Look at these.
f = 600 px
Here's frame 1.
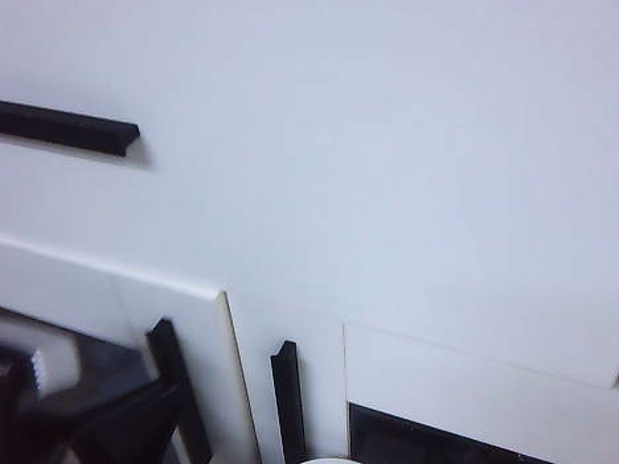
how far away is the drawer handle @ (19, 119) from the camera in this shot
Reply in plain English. Estimated at 290 millimetres.
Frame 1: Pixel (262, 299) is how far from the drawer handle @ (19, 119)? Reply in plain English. I'd say 148 millimetres.
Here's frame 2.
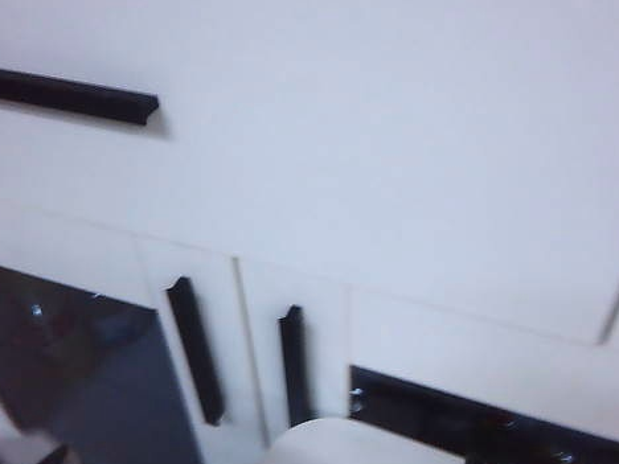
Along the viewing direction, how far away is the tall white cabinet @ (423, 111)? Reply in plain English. That's 244 millimetres.
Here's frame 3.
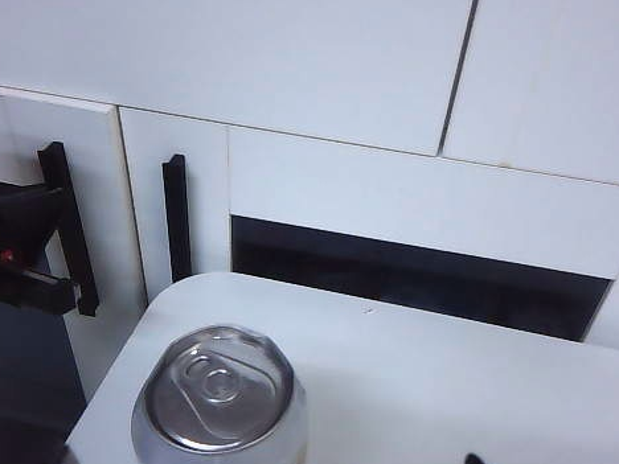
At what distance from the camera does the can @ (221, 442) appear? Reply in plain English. It's 198 millimetres away.
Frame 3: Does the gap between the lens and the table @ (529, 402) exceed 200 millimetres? yes
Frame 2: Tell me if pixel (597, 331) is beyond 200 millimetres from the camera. yes
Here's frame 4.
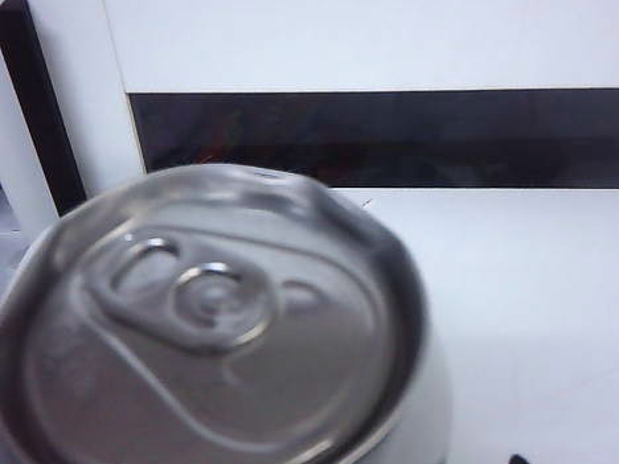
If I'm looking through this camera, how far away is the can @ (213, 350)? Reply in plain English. It's about 210 millimetres away.
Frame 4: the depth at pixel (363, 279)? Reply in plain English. Close to 236 millimetres.
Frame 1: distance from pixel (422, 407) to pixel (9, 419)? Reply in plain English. I'd say 205 millimetres.
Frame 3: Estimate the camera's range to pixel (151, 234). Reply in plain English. Around 441 millimetres.
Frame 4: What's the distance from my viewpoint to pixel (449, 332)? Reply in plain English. 219 millimetres, roughly.
